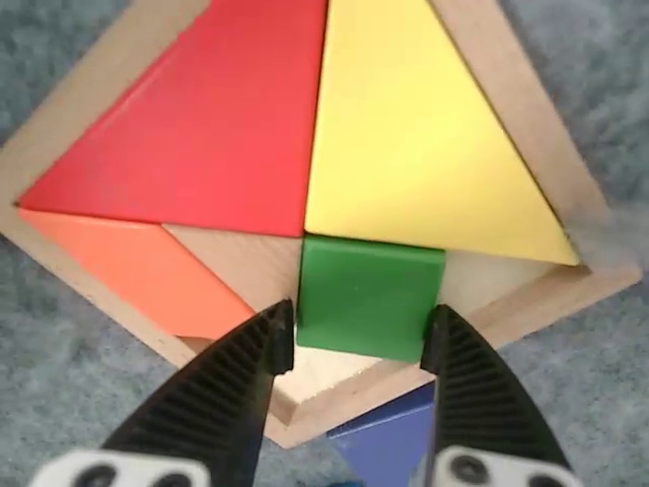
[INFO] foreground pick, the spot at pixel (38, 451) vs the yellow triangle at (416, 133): yellow triangle at (416, 133)
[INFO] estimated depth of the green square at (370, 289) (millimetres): 118
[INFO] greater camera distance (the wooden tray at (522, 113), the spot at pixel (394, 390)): spot at pixel (394, 390)
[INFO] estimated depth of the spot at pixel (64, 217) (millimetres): 114
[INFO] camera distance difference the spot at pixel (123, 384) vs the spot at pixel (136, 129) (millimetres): 57
